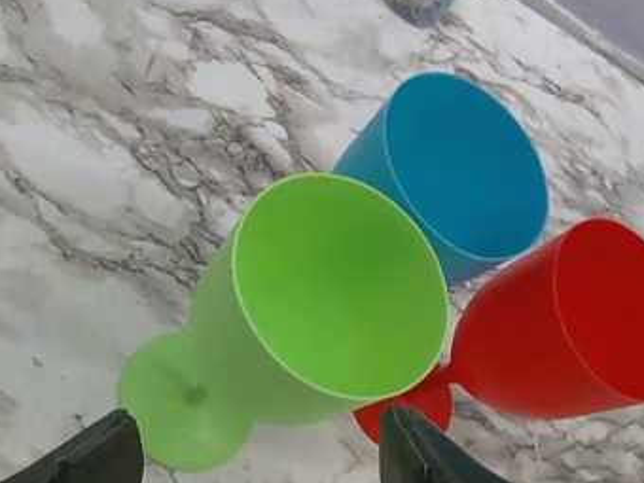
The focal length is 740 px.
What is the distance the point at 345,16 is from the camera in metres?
0.565

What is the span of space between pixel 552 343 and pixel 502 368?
0.037 m

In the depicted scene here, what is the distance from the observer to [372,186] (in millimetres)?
295

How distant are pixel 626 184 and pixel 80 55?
0.457 meters

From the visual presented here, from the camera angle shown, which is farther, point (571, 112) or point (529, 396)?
point (571, 112)

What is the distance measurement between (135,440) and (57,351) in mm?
242

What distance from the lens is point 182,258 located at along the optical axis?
414 millimetres

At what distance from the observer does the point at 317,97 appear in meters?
0.518

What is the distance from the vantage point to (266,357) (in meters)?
0.229

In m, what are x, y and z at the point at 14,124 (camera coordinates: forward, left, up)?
(0.400, 0.165, 0.062)

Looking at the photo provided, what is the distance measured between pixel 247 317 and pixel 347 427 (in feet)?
0.696

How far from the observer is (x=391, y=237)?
28.2 cm

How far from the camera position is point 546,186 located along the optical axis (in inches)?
12.72

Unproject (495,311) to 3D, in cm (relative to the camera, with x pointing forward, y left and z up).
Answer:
(33.2, -7.7, -3.2)

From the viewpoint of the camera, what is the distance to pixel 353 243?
0.950ft

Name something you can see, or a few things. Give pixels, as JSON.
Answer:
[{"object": "green glass", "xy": [317, 313]}]

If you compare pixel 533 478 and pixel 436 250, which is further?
pixel 533 478

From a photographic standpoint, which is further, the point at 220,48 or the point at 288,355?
the point at 220,48
